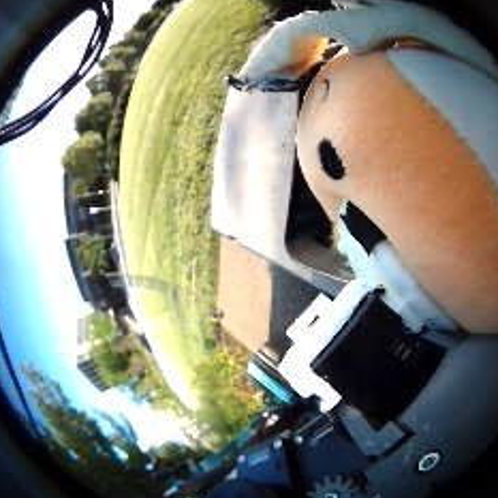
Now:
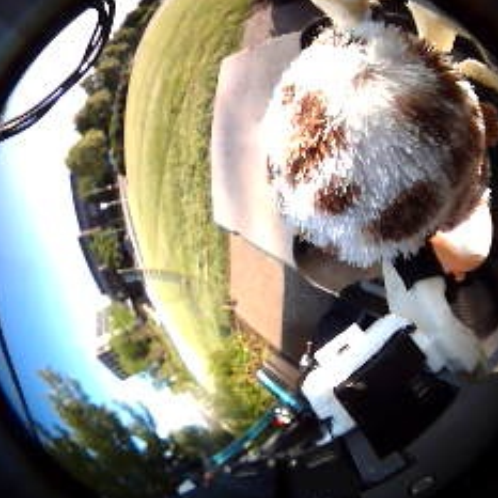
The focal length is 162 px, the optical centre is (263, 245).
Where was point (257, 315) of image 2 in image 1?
[243, 327]
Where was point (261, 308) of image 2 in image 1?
[248, 321]
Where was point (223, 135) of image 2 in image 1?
[227, 151]
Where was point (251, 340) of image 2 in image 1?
[236, 353]
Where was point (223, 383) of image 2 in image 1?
[207, 396]
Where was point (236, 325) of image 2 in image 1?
[221, 338]
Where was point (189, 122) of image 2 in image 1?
[188, 136]
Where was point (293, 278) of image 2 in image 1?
[281, 289]
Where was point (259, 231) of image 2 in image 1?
[253, 235]
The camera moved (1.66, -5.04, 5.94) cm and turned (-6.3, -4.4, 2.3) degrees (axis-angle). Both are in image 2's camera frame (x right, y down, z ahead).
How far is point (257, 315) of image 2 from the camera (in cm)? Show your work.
In image 1: (243, 327)
Lens distortion: too large to triangulate
Depth by eye: about 169.1 cm
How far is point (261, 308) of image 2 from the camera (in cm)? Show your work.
In image 1: (248, 321)
Lens distortion: small
Without the rotation = (248, 321) rotated by (6.3, 4.4, -2.3) degrees = (263, 300)
Shift in y = 300 - 308 = -8 px, too small to triangulate
Depth by eye: about 158.2 cm
